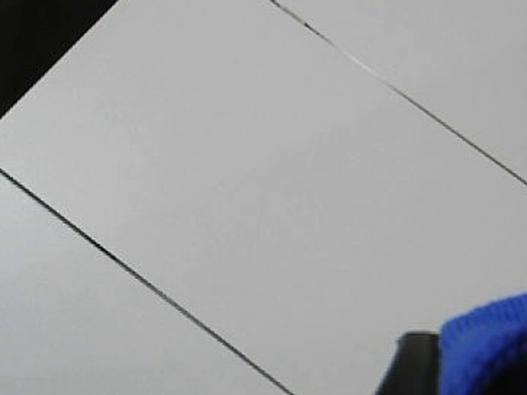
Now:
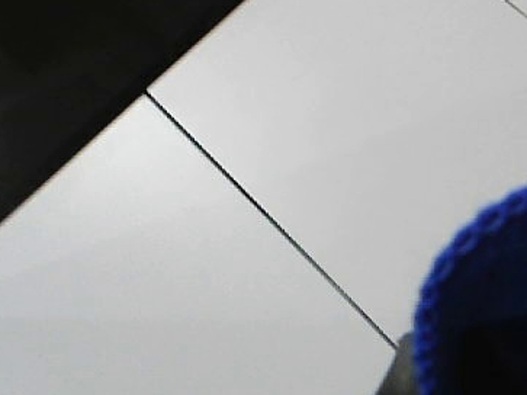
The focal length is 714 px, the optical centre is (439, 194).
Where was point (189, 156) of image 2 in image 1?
[27, 208]
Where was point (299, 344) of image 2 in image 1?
[163, 377]
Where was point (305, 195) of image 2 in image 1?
[153, 236]
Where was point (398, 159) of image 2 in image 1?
[241, 194]
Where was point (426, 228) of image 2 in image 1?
[274, 256]
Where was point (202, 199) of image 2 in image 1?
[46, 250]
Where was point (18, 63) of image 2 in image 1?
out of view
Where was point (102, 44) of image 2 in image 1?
out of view
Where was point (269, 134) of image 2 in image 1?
[109, 180]
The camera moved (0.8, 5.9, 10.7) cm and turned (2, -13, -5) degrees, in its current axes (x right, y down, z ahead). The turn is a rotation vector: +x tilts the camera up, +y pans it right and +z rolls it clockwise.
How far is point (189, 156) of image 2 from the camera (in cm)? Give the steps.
Same point in image 1: (27, 208)
Lens distortion: small
Without the rotation = (27, 208) rotated by (-2, 13, 5) degrees = (220, 205)
Parallax in y = 205 − 156 = 49 px
Pixels from centre = 205 − 194 = 11 px
Depth = (focal length × move down − pixels from centre × move ahead) ÷ parallax = (714 × 5.9 − 11 × 10.7) ÷ 49 = (4212.6 − 117.7) ÷ 49 = 4094.9 ÷ 49 = 83.6 cm
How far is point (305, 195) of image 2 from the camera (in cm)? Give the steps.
Same point in image 1: (153, 236)
Lens distortion: small
Without the rotation = (153, 236) rotated by (-2, 13, 5) degrees = (324, 241)
Parallax in y = 241 − 195 = 46 px
Pixels from centre = 241 − 194 = 47 px
Depth = (focal length × move down − pixels from centre × move ahead) ÷ parallax = (714 × 5.9 − 47 × 10.7) ÷ 46 = (4212.6 − 502.9) ÷ 46 = 3709.7 ÷ 46 = 80.6 cm
